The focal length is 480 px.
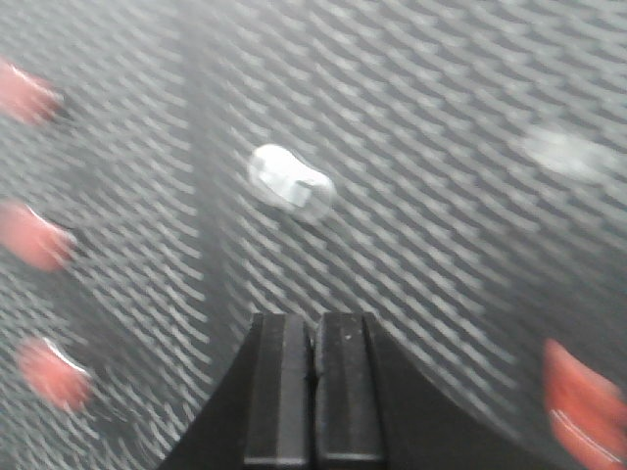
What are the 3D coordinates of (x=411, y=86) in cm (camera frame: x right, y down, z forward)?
(5.9, -8.0, 29.0)

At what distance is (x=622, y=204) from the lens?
0.882 ft

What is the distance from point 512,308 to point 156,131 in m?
0.262

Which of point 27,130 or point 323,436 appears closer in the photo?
point 323,436

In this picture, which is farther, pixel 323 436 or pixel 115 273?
pixel 115 273

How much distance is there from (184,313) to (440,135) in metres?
0.220

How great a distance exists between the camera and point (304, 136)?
31.3 centimetres

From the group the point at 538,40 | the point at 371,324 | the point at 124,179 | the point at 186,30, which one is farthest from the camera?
the point at 124,179

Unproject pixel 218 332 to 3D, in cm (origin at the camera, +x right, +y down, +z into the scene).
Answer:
(-6.8, 8.2, 35.4)

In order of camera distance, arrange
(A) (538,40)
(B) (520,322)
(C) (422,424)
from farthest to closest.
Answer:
(B) (520,322) → (A) (538,40) → (C) (422,424)

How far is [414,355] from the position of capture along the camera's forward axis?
1.036 ft

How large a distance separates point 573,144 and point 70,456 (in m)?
0.453

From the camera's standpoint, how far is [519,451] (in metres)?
0.065

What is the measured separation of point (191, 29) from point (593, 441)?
0.353 m

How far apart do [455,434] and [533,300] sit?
0.250 m

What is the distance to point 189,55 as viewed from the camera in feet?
1.068

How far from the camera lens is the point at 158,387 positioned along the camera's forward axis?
0.377 metres

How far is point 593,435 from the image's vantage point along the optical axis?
0.918 feet

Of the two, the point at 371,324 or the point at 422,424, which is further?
the point at 371,324

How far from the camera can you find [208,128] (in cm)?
33.0

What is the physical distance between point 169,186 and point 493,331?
0.774 feet

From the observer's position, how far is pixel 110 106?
34.6 centimetres

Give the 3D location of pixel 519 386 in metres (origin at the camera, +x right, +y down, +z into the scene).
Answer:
(0.128, 0.103, 0.301)
